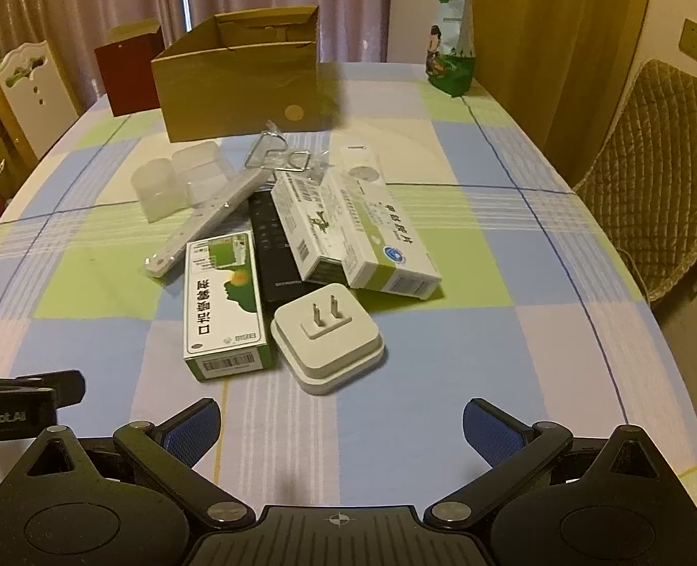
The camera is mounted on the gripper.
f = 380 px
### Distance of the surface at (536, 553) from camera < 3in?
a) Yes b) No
a)

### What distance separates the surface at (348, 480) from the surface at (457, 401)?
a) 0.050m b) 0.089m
b)

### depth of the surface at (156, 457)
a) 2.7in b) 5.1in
a)

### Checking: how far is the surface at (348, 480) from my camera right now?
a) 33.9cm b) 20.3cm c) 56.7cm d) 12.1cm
b)

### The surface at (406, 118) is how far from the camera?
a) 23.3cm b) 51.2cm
b)

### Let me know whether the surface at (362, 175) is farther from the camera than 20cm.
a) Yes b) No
a)

